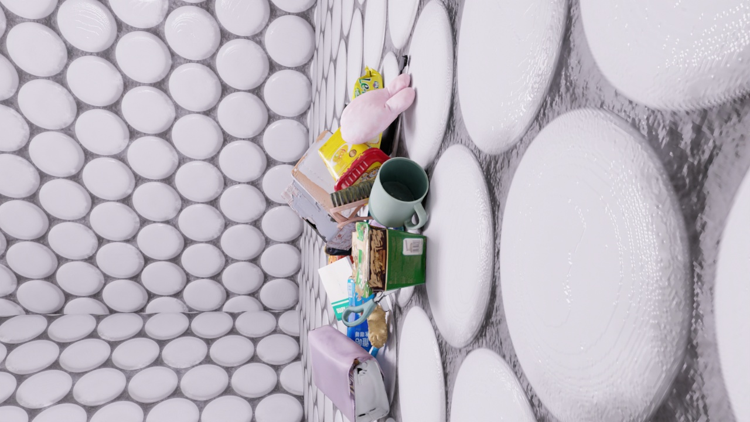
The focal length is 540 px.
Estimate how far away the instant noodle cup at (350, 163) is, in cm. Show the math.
Opposite edges: (338, 128), (337, 207)
Physical span across the line of sight ~ 15.3 cm
Span in pixels = sqrt((338 - 337)**2 + (207 - 128)**2) = 79 px
Distance from the camera = focal length * physical span / span in pixels = 540 * 15.3 / 79 = 104.6 cm
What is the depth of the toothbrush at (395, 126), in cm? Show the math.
Opposite edges: (399, 56), (387, 155)
Physical span across the line of sight ~ 19.3 cm
Span in pixels = sqrt((399 - 387)**2 + (155 - 56)**2) = 100 px
Distance from the camera = focal length * physical span / span in pixels = 540 * 19.3 / 100 = 104.2 cm
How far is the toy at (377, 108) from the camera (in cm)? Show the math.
Opposite edges: (341, 136), (410, 79)
Physical span across the line of sight ~ 16.4 cm
Span in pixels = sqrt((410 - 341)**2 + (136 - 79)**2) = 89 px
Distance from the camera = focal length * physical span / span in pixels = 540 * 16.4 / 89 = 99.5 cm
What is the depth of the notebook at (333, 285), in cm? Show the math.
Opposite edges: (320, 268), (340, 320)
Physical span across the line of sight ~ 14.1 cm
Span in pixels = sqrt((340 - 320)**2 + (320 - 268)**2) = 56 px
Distance from the camera = focal length * physical span / span in pixels = 540 * 14.1 / 56 = 136.0 cm
